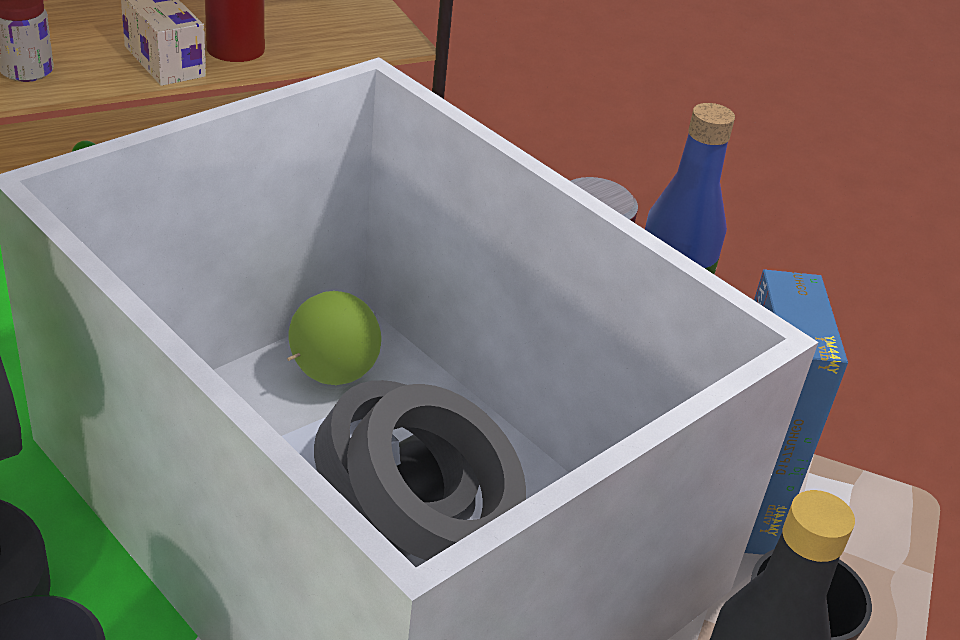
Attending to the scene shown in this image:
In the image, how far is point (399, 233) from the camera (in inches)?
38.03

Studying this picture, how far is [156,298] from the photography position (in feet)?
2.892

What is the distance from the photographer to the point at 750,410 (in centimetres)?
69.4

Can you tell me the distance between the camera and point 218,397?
2.050 ft

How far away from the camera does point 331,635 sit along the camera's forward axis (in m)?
0.618

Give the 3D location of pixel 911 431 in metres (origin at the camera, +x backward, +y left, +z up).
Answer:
(-2.121, -0.732, -0.189)

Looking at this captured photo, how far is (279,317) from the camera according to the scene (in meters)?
0.982

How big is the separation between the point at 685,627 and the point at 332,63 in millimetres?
1110

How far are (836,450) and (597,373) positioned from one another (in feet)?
4.370

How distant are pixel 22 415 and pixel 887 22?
3.052 meters

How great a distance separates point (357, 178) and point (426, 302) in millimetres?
109

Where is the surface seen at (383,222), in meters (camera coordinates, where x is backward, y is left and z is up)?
(-0.977, 0.075, 0.076)

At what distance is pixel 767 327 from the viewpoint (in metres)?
0.717

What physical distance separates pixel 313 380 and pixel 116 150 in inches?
9.96

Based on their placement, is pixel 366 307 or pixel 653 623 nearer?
pixel 653 623

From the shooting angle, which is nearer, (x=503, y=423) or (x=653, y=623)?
(x=653, y=623)

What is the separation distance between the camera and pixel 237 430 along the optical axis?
0.612 metres

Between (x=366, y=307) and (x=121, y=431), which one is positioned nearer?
(x=121, y=431)

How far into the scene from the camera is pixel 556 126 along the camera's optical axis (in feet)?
9.210

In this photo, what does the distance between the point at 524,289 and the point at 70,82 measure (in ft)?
3.164

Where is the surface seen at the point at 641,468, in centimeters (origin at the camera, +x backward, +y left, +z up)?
(-63.3, -8.2, -7.5)
